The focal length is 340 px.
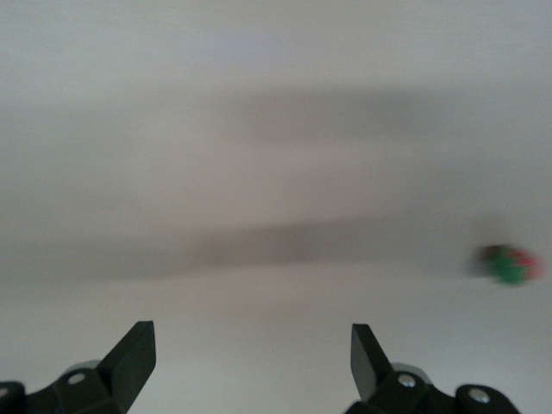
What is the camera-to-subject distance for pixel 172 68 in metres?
0.20

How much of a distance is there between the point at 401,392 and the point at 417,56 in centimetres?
18.9

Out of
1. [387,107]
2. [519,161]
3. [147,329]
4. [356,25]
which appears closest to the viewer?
[147,329]

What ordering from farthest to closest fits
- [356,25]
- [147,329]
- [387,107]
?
[387,107] → [356,25] → [147,329]

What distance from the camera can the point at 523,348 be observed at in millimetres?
311

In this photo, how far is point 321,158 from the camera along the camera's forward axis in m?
0.23

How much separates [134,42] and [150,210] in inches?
4.14

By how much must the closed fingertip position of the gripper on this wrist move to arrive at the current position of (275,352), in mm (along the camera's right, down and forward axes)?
(9, 66, 126)

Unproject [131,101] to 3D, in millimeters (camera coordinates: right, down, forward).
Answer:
(-89, -65, 202)

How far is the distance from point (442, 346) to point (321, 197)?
191 mm

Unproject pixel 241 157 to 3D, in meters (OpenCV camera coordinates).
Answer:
(-0.024, -0.034, 0.220)

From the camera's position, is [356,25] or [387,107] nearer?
[356,25]

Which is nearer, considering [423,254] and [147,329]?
[147,329]

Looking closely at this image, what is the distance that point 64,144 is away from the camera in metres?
0.21

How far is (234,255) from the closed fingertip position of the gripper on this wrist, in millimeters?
92

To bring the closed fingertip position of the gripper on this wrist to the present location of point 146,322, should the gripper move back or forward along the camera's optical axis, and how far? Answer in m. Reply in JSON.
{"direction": "back", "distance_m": 0.019}

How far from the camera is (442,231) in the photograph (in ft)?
0.84

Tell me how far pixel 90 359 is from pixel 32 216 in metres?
0.13

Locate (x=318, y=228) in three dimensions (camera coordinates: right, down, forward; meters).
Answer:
(0.030, 0.015, 0.246)

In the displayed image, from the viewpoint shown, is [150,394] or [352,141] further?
[150,394]

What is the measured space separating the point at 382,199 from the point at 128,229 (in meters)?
0.18

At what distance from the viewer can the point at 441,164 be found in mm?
234

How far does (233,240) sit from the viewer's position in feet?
0.80

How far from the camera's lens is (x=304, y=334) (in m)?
0.28

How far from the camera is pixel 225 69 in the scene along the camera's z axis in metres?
0.20

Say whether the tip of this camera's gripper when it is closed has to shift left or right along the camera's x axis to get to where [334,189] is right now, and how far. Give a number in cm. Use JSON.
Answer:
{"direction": "right", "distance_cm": 5.0}

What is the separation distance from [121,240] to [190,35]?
14.4 cm
